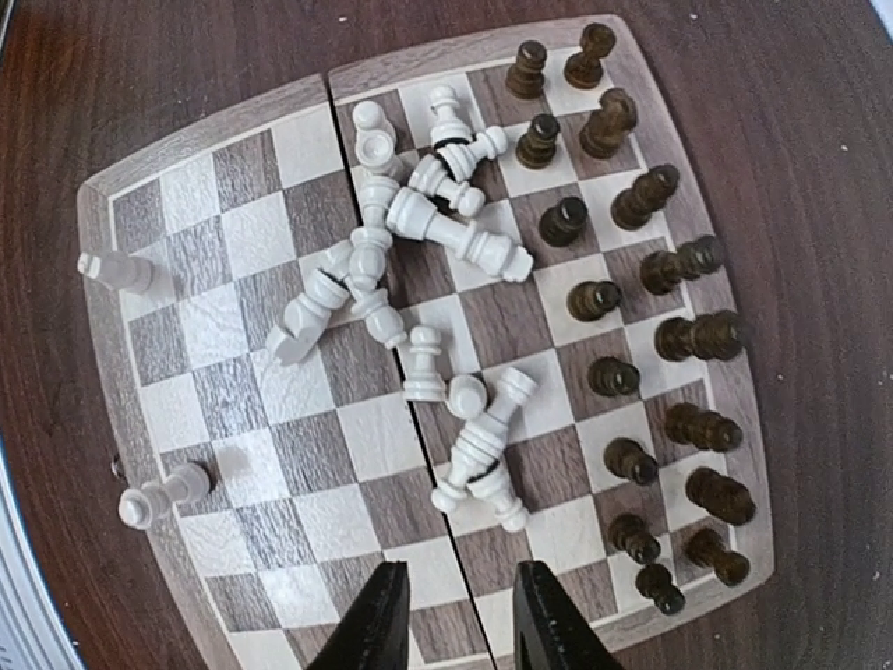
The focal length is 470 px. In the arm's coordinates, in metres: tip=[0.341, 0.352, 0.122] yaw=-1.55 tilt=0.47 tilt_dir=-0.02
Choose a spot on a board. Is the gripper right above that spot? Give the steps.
Board: at (321, 459)
Spot straight below the gripper: (457, 496)
Gap right in the picture: about -0.053 m
Gap up in the picture: about 0.010 m
Picture right, in the arm's axes = (cos(yaw), sin(yaw)) = (cos(-1.55), sin(-1.55)) = (0.021, -1.000)
Picture up, in the arm's axes = (-sin(yaw), cos(yaw)) = (1.000, 0.021)
Move = gap right * picture right + gap up * picture up = -0.053 * (0.021, -1.000) + 0.010 * (1.000, 0.021) = (0.009, 0.053) m
New position = tip + move = (0.341, 0.352) + (0.009, 0.053) = (0.350, 0.405) m
Length of the move = sqrt(0.009^2 + 0.053^2) = 0.054 m
Lined up (within 0.02 m)? 0.054 >= 0.02, so no
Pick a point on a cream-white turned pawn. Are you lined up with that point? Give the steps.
Cream-white turned pawn: at (429, 177)
Spot straight below the gripper: (457, 496)
Gap right in the picture: about -0.008 m
Gap up in the picture: about 0.115 m
Picture right, in the arm's axes = (cos(yaw), sin(yaw)) = (cos(-1.55), sin(-1.55)) = (0.021, -1.000)
Picture up, in the arm's axes = (-sin(yaw), cos(yaw)) = (1.000, 0.021)
Move = gap right * picture right + gap up * picture up = -0.008 * (0.021, -1.000) + 0.115 * (1.000, 0.021) = (0.115, 0.010) m
New position = tip + move = (0.341, 0.352) + (0.115, 0.010) = (0.456, 0.362) m
Length of the move = sqrt(0.115^2 + 0.010^2) = 0.115 m
Lined up (within 0.02 m)? 0.115 >= 0.02, so no
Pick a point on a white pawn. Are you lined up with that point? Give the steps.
White pawn: at (119, 271)
Spot straight below the gripper: (457, 496)
Gap right in the picture: about -0.135 m
Gap up in the picture: about 0.086 m
Picture right, in the arm's axes = (cos(yaw), sin(yaw)) = (cos(-1.55), sin(-1.55)) = (0.021, -1.000)
Picture up, in the arm's axes = (-sin(yaw), cos(yaw)) = (1.000, 0.021)
Move = gap right * picture right + gap up * picture up = -0.135 * (0.021, -1.000) + 0.086 * (1.000, 0.021) = (0.083, 0.137) m
New position = tip + move = (0.341, 0.352) + (0.083, 0.137) = (0.424, 0.489) m
Length of the move = sqrt(0.083^2 + 0.137^2) = 0.160 m
Lined up (within 0.02 m)? 0.160 >= 0.02, so no
